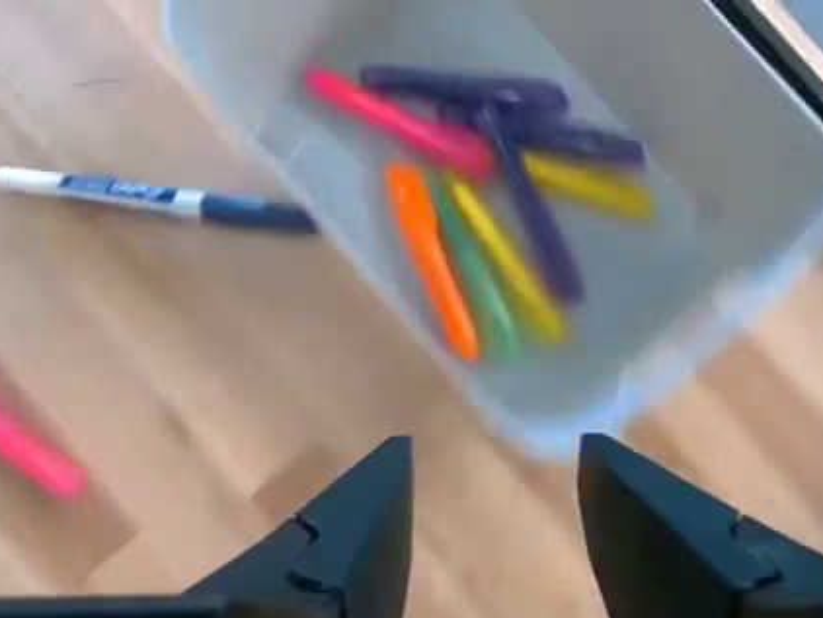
### In the picture, do the jaws of the gripper sit to the left or to the right of the pink marker at (38, 461)?
Right.

### In this wrist-camera shot, is the purple marker at (550, 252) to the right or the left of the pink marker at (38, 461)?
Right.

### From the orange marker at (406, 188), is the gripper toward the left or right edge of the image?
Right.

### Which side of the image would the pink marker at (38, 461) move toward on its way to the green marker at (484, 299), the left or the right?
Right.

### In the camera image, is the purple marker at (550, 252) up or down from the pink marker at (38, 461)?
Up.

### The pink marker at (38, 461) is the goal: which vertical direction on screen gets the orange marker at (406, 188) there?
Down.

### When the green marker at (484, 299) is moved to the orange marker at (406, 188), is the motion up or down in the image?
Up.

